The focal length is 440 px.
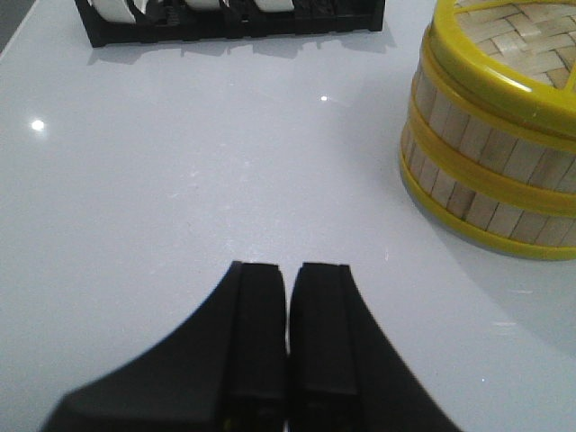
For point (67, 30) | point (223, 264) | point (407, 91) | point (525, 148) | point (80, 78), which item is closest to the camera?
point (525, 148)

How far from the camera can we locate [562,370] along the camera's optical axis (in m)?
0.303

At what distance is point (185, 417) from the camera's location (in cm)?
6.1

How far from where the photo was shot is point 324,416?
0.237 ft

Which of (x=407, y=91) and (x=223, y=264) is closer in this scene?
(x=223, y=264)

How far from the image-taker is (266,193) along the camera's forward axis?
0.420 metres

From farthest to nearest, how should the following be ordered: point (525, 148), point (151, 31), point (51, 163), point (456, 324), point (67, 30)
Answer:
point (67, 30), point (151, 31), point (51, 163), point (456, 324), point (525, 148)

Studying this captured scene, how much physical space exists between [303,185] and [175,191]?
4.82 inches

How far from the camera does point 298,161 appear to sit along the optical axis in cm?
44.9

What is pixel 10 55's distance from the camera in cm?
60.2

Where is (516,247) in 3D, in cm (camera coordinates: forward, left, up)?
(36.0, -18.4, -4.2)

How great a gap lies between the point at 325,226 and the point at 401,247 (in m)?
0.068

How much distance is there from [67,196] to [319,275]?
0.379m

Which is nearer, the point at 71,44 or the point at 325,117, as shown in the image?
the point at 325,117

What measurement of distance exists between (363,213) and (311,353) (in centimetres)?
32.8

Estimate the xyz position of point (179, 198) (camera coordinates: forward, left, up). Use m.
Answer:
(0.416, 0.103, -0.002)

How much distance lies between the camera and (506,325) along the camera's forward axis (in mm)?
326

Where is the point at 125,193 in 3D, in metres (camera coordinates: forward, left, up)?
(0.420, 0.155, 0.002)

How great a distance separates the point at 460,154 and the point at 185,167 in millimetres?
257

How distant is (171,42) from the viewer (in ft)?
2.015

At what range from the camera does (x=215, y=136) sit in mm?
478

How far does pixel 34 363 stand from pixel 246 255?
0.556 feet

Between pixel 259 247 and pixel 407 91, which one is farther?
pixel 407 91
